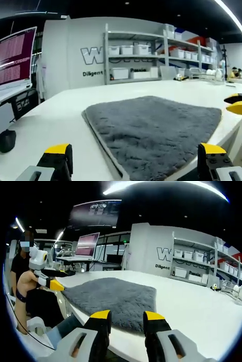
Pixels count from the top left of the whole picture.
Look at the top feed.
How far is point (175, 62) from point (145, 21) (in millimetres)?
1720

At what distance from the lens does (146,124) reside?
0.231 meters

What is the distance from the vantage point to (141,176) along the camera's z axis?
0.098 meters

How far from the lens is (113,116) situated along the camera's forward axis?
0.294 metres

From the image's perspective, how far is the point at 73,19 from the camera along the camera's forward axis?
8.006ft

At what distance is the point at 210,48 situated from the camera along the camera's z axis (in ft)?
11.277

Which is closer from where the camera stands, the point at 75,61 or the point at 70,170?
the point at 70,170

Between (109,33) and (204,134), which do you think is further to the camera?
(109,33)

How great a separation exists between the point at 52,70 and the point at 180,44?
377.9 centimetres

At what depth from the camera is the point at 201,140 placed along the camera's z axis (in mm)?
141

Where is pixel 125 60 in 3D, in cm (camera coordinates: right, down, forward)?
(11.9, -82.6, 300.4)

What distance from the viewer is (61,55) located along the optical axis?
2.369m

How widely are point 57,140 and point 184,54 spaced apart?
11.639 feet

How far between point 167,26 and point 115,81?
216.3 centimetres

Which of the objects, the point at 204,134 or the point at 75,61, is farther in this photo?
the point at 75,61

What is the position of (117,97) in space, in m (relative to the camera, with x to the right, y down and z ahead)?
(-0.017, 0.038, 0.577)

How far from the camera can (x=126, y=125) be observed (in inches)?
9.28
